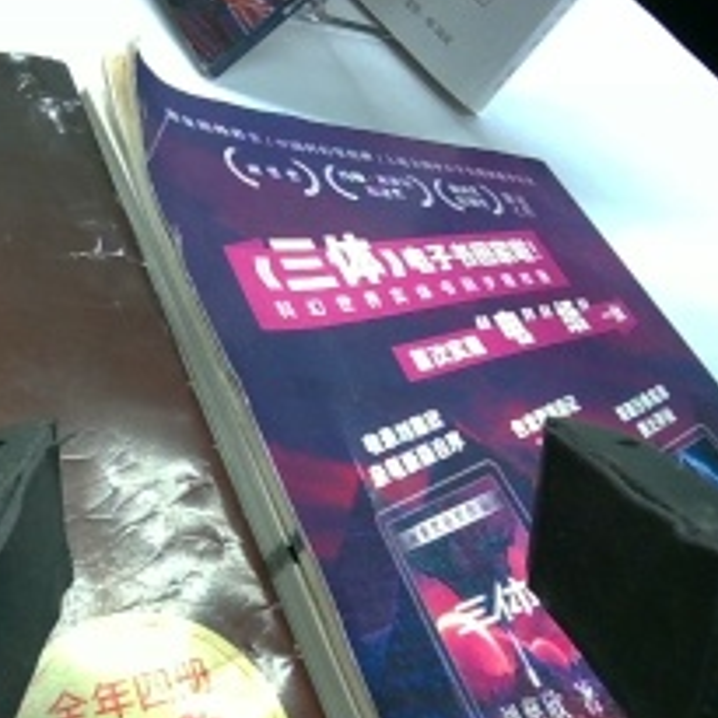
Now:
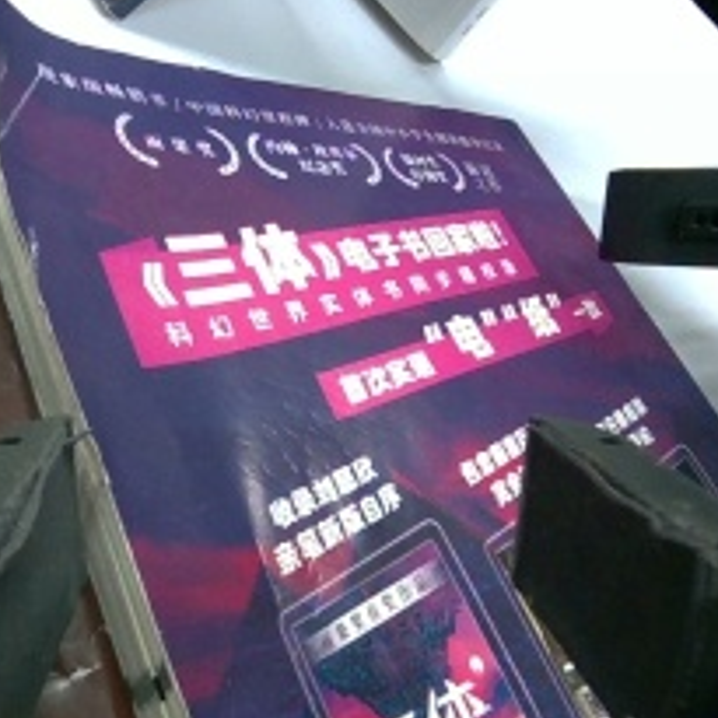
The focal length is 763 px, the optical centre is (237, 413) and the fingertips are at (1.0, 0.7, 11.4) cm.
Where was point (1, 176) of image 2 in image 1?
[152, 189]
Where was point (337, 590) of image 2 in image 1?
[419, 502]
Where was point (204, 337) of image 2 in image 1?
[304, 314]
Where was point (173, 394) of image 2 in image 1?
[285, 351]
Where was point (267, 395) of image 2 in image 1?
[354, 359]
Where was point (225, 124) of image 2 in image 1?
[307, 157]
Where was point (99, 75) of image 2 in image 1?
[210, 118]
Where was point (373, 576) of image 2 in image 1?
[445, 496]
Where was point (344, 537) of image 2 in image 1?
[422, 466]
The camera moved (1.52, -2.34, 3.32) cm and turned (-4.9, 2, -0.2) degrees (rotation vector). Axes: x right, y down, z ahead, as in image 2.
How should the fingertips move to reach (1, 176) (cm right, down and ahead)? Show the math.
Same point in image 1: (152, 189)
Lens distortion: small
Without the rotation = (152, 189) rotated by (4.9, -2, 0.2) degrees = (123, 115)
Disparity in x = 123 - 1 = 122 px
Pixels from centre = 123 - 237 = -114 px
Depth = (focal length · move right - pixels from centre · move ahead) / disparity = (763 · 1.52 - (-114) · 3.32) / 122 = (1159.76 - (-378.48)) / 122 = 1538.24 / 122 = 12.6 cm
Right of the camera = (x - centre x) · depth / focal length = (1 - 237) · 12.6 / 763 = -3.9 cm
Down from the camera = (y - centre y) · depth / focal length = (176 - 413) · 12.6 / 763 = -3.9 cm
Offset = (right, down, depth) - fingertips = (-3.9, -3.9, 12.6) - (1.0, 0.7, 11.4) = (-4.9, -4.6, 1.2) cm
Is that point where the fingertips would close? no
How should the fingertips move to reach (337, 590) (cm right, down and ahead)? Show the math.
Same point in image 1: (419, 502)
Lens distortion: small
Without the rotation = (419, 502) rotated by (4.9, -2, 0.2) degrees = (390, 437)
Disparity in y = 437 - 590 = -153 px
Pixels from centre = 437 - 413 = 24 px
Depth = (focal length · move down - pixels from centre · move ahead) / disparity = (763 · (-2.34) - 24 · 3.32) / (-153) = (-1785.42 - 79.68) / (-153) = -1865.1 / (-153) = 12.2 cm
Right of the camera = (x - centre x) · depth / focal length = (337 - 237) · 12.2 / 763 = 1.6 cm
Down from the camera = (y - centre y) · depth / focal length = (590 - 413) · 12.2 / 763 = 2.8 cm
Offset = (right, down, depth) - fingertips = (1.6, 2.8, 12.2) - (1.0, 0.7, 11.4) = (0.6, 2.1, 0.8) cm
Is that point where the fingertips would close? no
